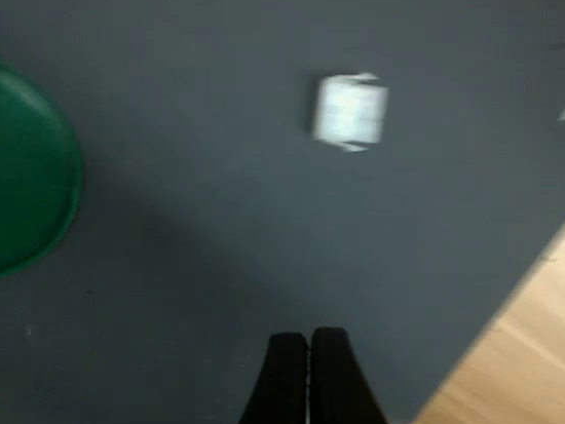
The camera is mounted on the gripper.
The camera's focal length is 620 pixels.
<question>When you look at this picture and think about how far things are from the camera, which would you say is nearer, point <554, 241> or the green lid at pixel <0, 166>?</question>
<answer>The green lid at pixel <0, 166>.</answer>
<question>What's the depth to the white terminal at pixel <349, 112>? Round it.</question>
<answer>10 in.</answer>
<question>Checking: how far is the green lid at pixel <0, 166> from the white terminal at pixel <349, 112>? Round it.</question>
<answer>5 in.</answer>
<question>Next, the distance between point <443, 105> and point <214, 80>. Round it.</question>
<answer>4 in.</answer>
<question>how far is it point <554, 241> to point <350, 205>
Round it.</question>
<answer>4 in.</answer>
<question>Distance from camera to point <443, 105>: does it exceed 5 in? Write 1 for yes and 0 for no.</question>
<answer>1</answer>
